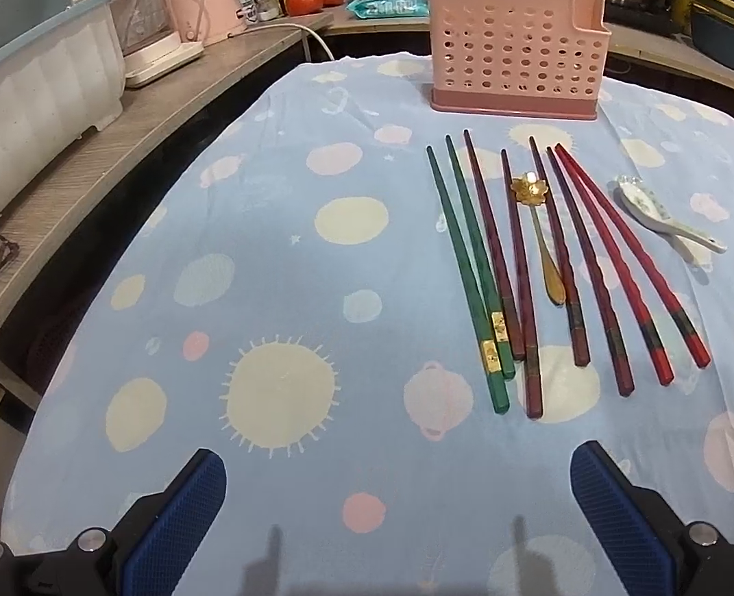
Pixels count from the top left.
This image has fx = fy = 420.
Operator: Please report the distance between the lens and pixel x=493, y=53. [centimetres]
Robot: Close to 35.2 centimetres.
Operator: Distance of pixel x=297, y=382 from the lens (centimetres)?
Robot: I'd estimate 22.2 centimetres.
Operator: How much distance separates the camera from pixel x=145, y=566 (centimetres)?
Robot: Its depth is about 6.2 centimetres.
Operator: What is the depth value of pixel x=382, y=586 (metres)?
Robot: I'd estimate 0.150 metres.
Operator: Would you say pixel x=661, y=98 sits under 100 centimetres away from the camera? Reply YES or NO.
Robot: YES
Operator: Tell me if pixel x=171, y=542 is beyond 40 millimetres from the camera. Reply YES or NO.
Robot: YES
